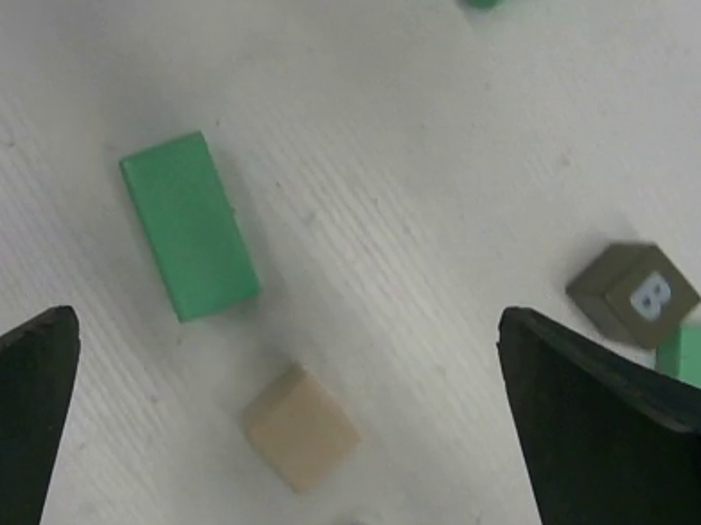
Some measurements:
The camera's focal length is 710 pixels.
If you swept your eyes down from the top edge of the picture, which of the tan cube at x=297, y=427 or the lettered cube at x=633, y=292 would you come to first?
The lettered cube.
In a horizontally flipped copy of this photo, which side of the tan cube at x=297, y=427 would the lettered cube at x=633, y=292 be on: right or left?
Left.
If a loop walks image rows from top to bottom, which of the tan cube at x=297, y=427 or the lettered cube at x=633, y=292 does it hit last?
The tan cube.
